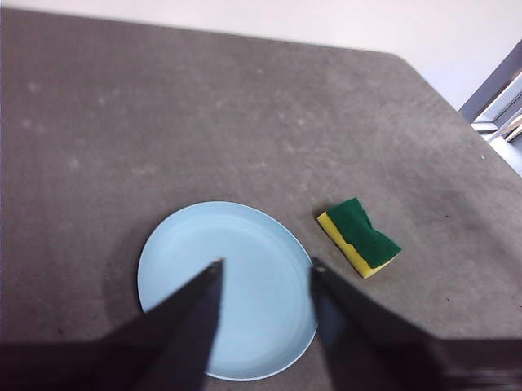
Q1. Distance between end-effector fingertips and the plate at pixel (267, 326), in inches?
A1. About 11.3in straight-line.

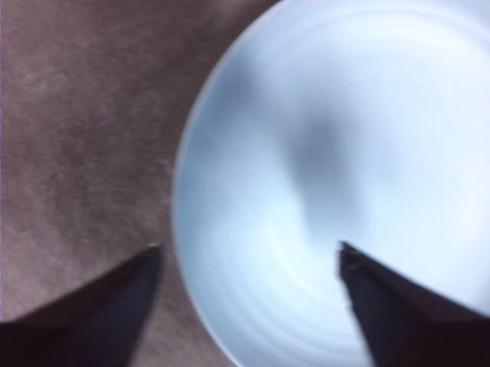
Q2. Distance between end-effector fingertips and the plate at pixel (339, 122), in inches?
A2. About 3.3in straight-line.

